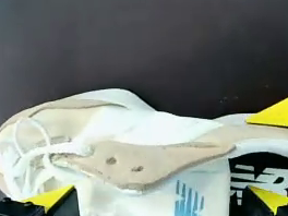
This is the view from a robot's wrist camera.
Query: Looking at this photo, is pixel column 53, row 17 or pixel column 166, row 62 farther from where the picture was taken?
Result: pixel column 53, row 17
Query: From where this photo was taken, how far away is pixel column 257, row 8?
Result: approx. 16.1 centimetres
Query: I want to know how far pixel column 37, row 63 is from the camera.
Result: approx. 21.8 centimetres
Query: What's the distance to pixel column 22, row 177 from the camera position?
Result: approx. 14.1 centimetres
Query: Please verify whether the lens is less than 9 centimetres from pixel column 65, row 44. (Y/N)
Result: N
